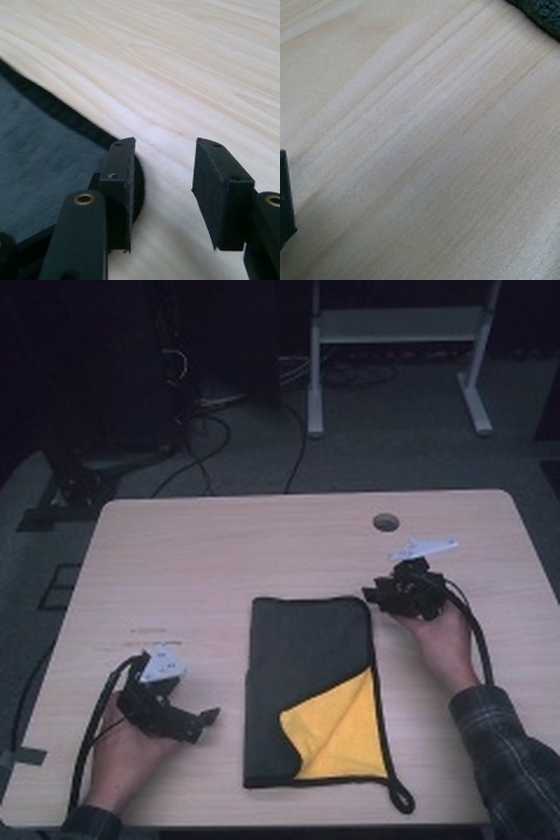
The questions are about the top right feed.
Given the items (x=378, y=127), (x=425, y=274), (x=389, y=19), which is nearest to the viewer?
(x=425, y=274)

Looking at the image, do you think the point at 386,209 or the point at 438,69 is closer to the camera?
the point at 386,209

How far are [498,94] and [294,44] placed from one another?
0.255 feet

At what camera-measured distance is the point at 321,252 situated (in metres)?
0.093

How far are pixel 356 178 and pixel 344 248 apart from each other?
0.068 ft

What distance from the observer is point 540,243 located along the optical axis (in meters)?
0.093

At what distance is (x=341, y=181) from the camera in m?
0.102

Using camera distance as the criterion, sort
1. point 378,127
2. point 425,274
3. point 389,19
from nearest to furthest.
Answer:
point 425,274, point 378,127, point 389,19

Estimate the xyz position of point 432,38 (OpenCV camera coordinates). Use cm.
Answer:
(0.5, -3.9, 12.8)

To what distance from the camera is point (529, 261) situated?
9.1 cm

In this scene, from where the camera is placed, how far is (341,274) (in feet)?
0.295

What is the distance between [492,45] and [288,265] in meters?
0.099

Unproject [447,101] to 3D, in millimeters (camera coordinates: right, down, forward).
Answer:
(9, -13, 114)

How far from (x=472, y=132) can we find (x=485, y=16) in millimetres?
53

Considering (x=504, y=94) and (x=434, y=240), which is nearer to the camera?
(x=434, y=240)

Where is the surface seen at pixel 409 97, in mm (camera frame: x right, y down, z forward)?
(-3, -15, 115)

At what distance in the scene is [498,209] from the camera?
97mm

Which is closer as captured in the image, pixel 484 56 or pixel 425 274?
pixel 425 274

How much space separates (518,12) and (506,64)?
0.027 m

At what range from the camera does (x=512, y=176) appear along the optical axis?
0.102 meters

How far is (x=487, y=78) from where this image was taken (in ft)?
0.389

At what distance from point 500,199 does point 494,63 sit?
0.051 metres

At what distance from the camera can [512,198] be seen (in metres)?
0.099
